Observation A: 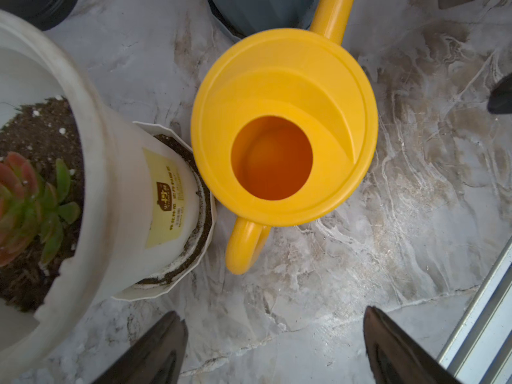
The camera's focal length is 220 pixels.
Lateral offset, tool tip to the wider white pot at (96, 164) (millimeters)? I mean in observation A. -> That's 73 millimeters to the left.
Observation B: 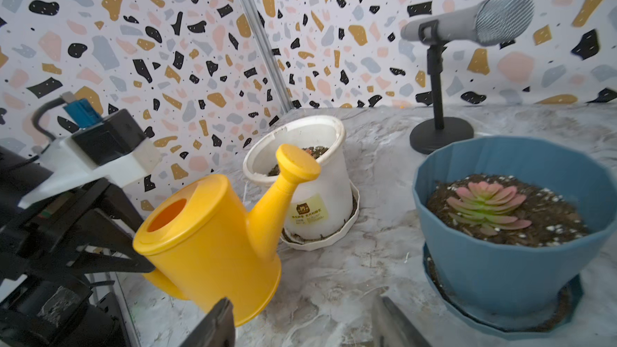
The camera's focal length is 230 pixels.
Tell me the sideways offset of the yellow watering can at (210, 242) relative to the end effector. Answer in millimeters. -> About 80 millimeters to the left.
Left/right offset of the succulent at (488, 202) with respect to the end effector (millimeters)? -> 172 millimeters to the right or so.
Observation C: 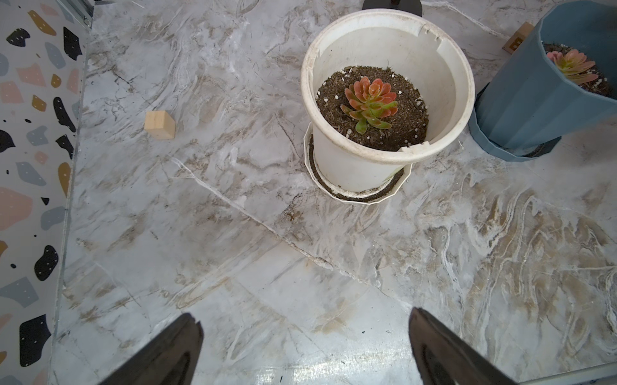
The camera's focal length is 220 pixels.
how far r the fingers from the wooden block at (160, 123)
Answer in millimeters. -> 357 millimeters, roughly.
